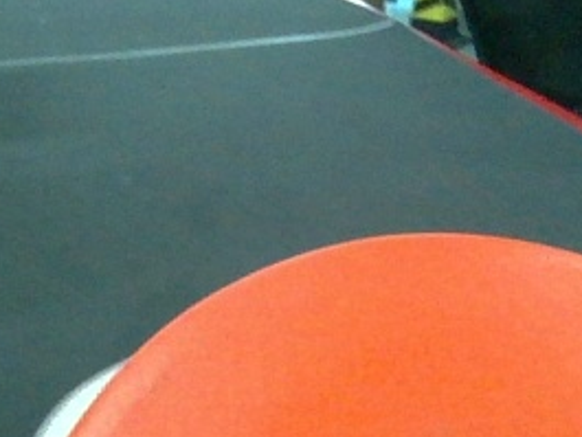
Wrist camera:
estimated 3D distance, the spot at pixel (376,170) to the spot at pixel (339,348):
81.6 centimetres
the spot at pixel (488,345) range from camera:
7.8 centimetres
the spot at pixel (376,170) depth estimate:
88.8 centimetres
more remote of the spot at pixel (580,229) and the spot at pixel (143,359):
the spot at pixel (580,229)
